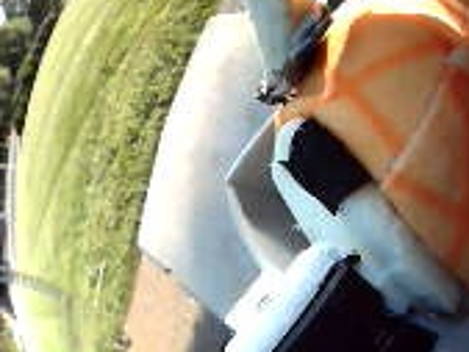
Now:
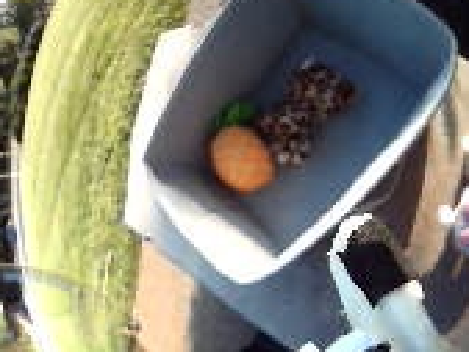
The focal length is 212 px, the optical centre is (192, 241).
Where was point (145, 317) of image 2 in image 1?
[139, 334]
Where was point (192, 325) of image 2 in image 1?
[192, 349]
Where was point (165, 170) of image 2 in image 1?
[249, 201]
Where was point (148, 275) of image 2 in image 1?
[146, 292]
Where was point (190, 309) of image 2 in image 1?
[191, 332]
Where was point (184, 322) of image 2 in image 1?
[183, 345]
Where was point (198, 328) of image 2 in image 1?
out of view
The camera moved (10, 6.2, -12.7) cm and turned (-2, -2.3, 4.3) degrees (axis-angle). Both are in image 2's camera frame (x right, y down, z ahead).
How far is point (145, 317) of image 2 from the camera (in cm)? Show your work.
In image 1: (139, 334)
Lens distortion: too large to triangulate
Depth ≈ 181.6 cm
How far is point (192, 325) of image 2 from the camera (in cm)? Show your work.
In image 1: (192, 349)
Lens distortion: too large to triangulate
Depth ≈ 139.1 cm
